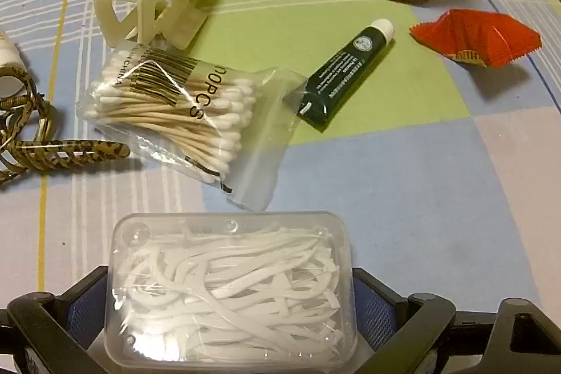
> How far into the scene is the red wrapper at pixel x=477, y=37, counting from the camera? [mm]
189mm.
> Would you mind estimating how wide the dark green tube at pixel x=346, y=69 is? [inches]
0.8in.
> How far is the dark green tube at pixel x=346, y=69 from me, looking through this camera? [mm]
200mm.
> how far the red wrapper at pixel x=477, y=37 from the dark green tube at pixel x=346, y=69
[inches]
3.0in.
